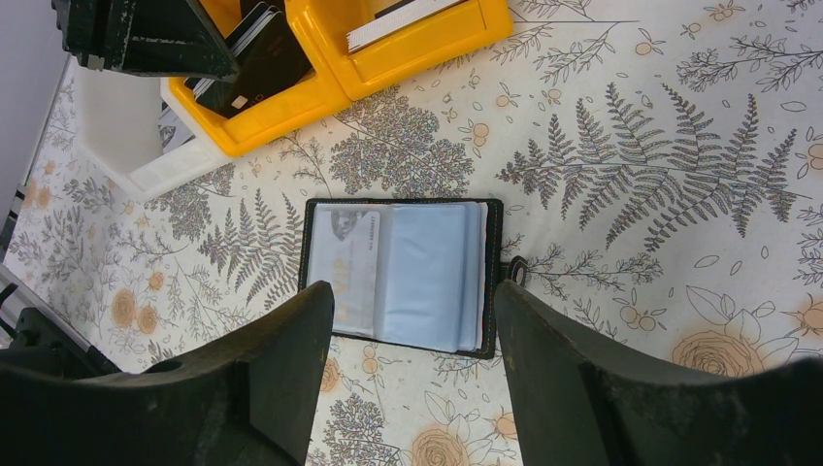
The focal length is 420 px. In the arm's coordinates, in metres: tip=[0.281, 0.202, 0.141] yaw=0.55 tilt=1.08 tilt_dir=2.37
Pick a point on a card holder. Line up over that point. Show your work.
Card holder: at (492, 206)
Where the gripper would land: (503, 293)
Offset right in the picture ≈ -0.003 m
Offset up in the picture ≈ 0.056 m
Picture right, in the arm's axes = (cos(yaw), sin(yaw)) = (cos(0.55), sin(0.55)) = (0.853, 0.523)
Picture up, in the arm's axes = (-sin(yaw), cos(yaw)) = (-0.523, 0.853)
Move = offset right × picture right + offset up × picture up = -0.003 × (0.853, 0.523) + 0.056 × (-0.523, 0.853) = (-0.032, 0.046) m
New position = tip + move = (0.281, 0.202) + (-0.032, 0.046) = (0.249, 0.248) m
Length of the move = √((-0.032)² + 0.046²) = 0.056 m
Already lined up (within 0.02 m)? 0.056 ≥ 0.02, so no
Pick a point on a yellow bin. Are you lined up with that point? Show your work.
Yellow bin: at (470, 24)
Where the gripper would land: (503, 293)
Offset right in the picture ≈ -0.008 m
Offset up in the picture ≈ 0.171 m
Picture right, in the arm's axes = (cos(yaw), sin(yaw)) = (cos(0.55), sin(0.55)) = (0.853, 0.523)
Picture up, in the arm's axes = (-sin(yaw), cos(yaw)) = (-0.523, 0.853)
Move = offset right × picture right + offset up × picture up = -0.008 × (0.853, 0.523) + 0.171 × (-0.523, 0.853) = (-0.096, 0.142) m
New position = tip + move = (0.281, 0.202) + (-0.096, 0.142) = (0.185, 0.344) m
Length of the move = √((-0.096)² + 0.142²) = 0.171 m
Lined up (within 0.02 m)? 0.171 ≥ 0.02, so no
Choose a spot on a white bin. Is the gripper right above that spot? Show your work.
White bin: at (118, 97)
Where the gripper would land: (503, 293)
Offset right in the picture ≈ -0.357 m
Offset up in the picture ≈ 0.191 m
Picture right, in the arm's axes = (cos(yaw), sin(yaw)) = (cos(0.55), sin(0.55)) = (0.853, 0.523)
Picture up, in the arm's axes = (-sin(yaw), cos(yaw)) = (-0.523, 0.853)
Move = offset right × picture right + offset up × picture up = -0.357 × (0.853, 0.523) + 0.191 × (-0.523, 0.853) = (-0.404, -0.024) m
New position = tip + move = (0.281, 0.202) + (-0.404, -0.024) = (-0.123, 0.178) m
Length of the move = √((-0.404)² + (-0.024)²) = 0.405 m
Lined up (within 0.02 m)? 0.405 ≥ 0.02, so no
